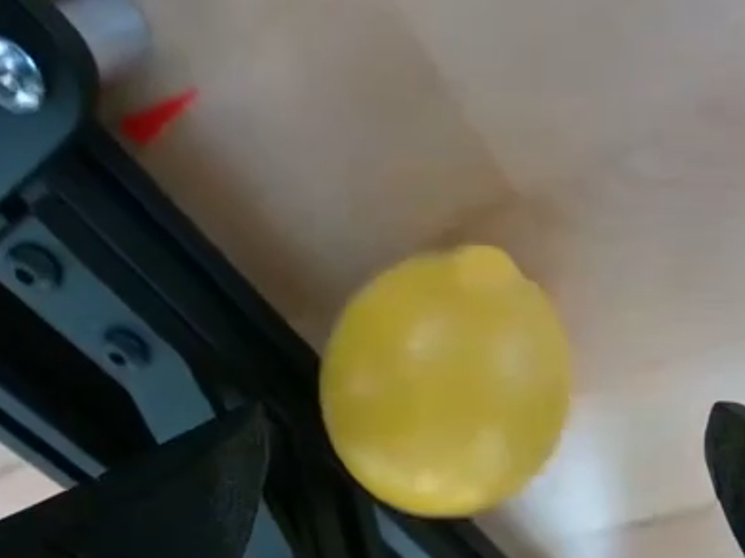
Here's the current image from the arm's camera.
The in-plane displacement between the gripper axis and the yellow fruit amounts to 0 centimetres left and 2 centimetres up.
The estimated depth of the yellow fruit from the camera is 9 centimetres.
